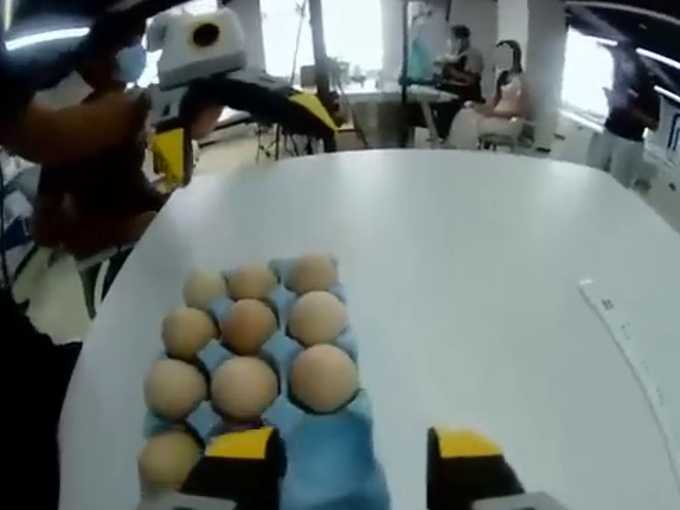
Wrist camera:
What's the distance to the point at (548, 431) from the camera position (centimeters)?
13.2 cm
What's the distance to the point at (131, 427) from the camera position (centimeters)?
14.9 cm
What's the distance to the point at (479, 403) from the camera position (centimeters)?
15.8 cm
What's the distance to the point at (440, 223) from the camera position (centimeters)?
32.7 cm
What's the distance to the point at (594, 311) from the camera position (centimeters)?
20.7 cm
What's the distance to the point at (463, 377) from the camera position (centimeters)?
17.5 cm
